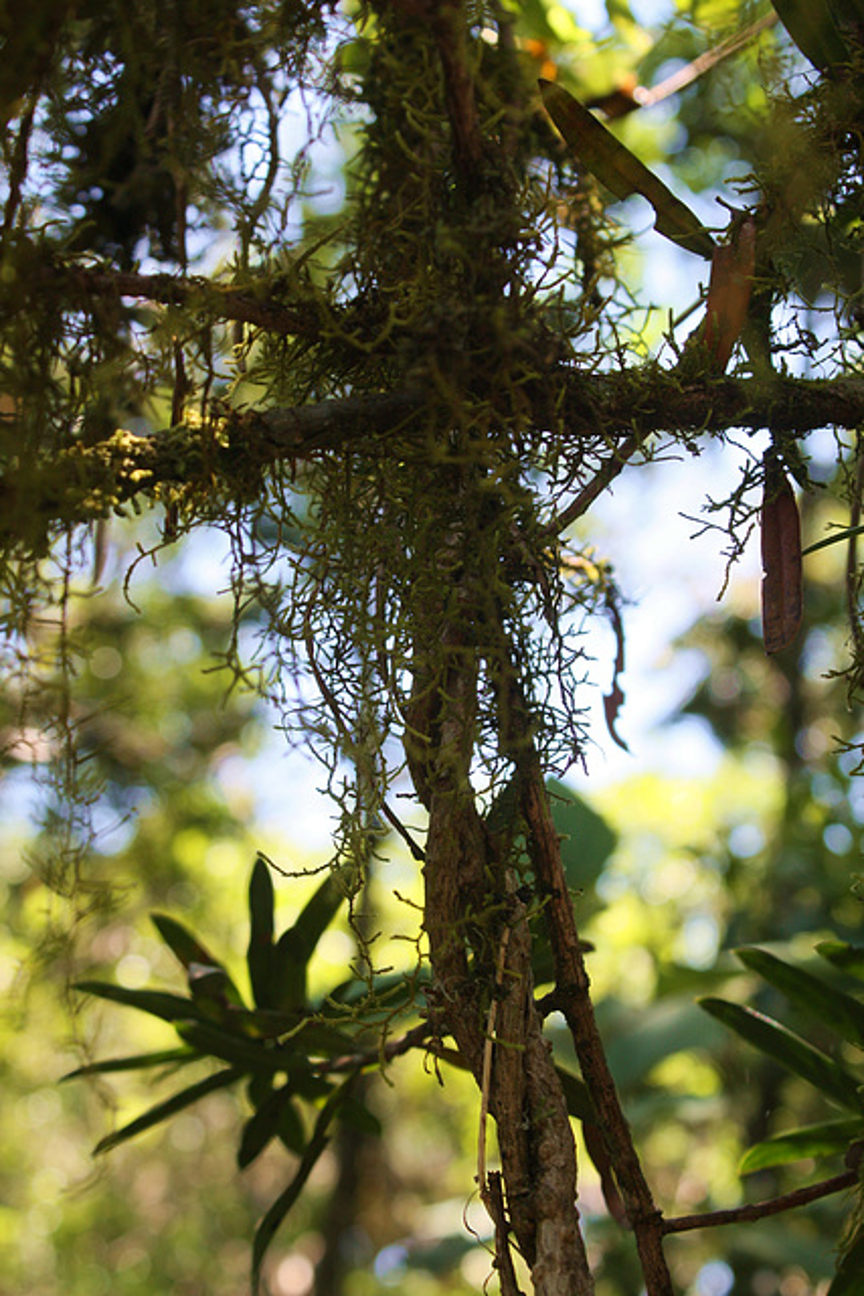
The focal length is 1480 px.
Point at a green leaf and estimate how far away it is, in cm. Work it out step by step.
Location: (624, 171)
Edge pixels: (541, 90), (711, 256)
Size in pixels = √((711 − 541)² + (256 − 90)²) = 238 px
Actual size ≈ 9.6 cm
Depth = focal length × actual size ÷ size in pixels = 1480 × 9.6 ÷ 238 = 59.7 cm
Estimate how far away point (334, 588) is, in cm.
58.0
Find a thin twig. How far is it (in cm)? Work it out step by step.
Location: (488, 1060)
Edge pixels: (484, 1199), (504, 928)
Size in pixels = √((504 − 484)² + (1199 − 928)²) = 272 px
Actual size ≈ 9.4 cm
Depth = focal length × actual size ÷ size in pixels = 1480 × 9.4 ÷ 272 = 51.1 cm
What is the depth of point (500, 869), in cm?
53.1
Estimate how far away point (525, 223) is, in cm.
51.8
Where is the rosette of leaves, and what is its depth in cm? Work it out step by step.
Location: (260, 1037)
Edge pixels: (255, 1288), (260, 855)
Size in pixels = √((260 − 255)² + (1288 − 855)²) = 433 px
Actual size ≈ 20.7 cm
Depth = focal length × actual size ÷ size in pixels = 1480 × 20.7 ÷ 433 = 70.8 cm
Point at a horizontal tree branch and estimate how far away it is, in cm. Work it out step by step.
Location: (195, 296)
Edge pixels: (53, 272), (318, 322)
Size in pixels = √((318 − 53)² + (322 − 272)²) = 270 px
Actual size ≈ 9.9 cm
Depth = focal length × actual size ÷ size in pixels = 1480 × 9.9 ÷ 270 = 54.3 cm
